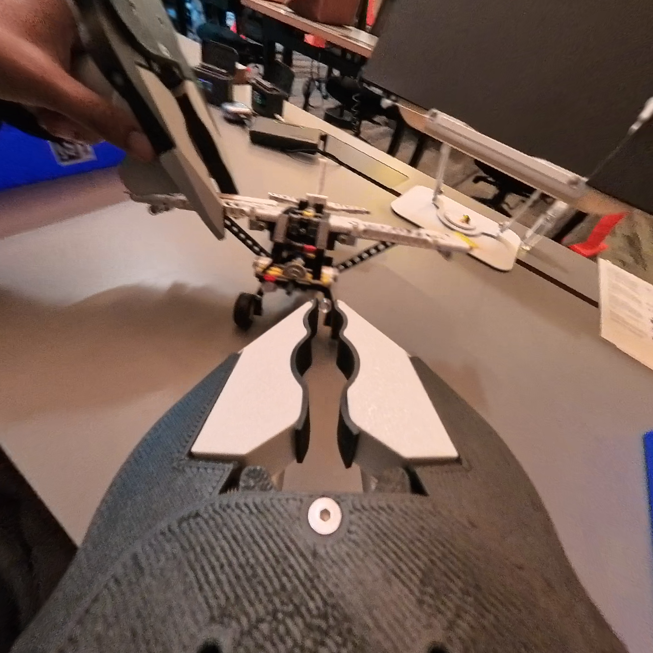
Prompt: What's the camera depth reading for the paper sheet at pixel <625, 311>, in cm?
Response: 45 centimeters

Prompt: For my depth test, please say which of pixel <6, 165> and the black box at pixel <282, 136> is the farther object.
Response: The black box at pixel <282, 136>

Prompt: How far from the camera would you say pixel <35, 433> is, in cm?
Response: 17 centimeters

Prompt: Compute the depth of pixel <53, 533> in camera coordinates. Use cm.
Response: 15 centimeters

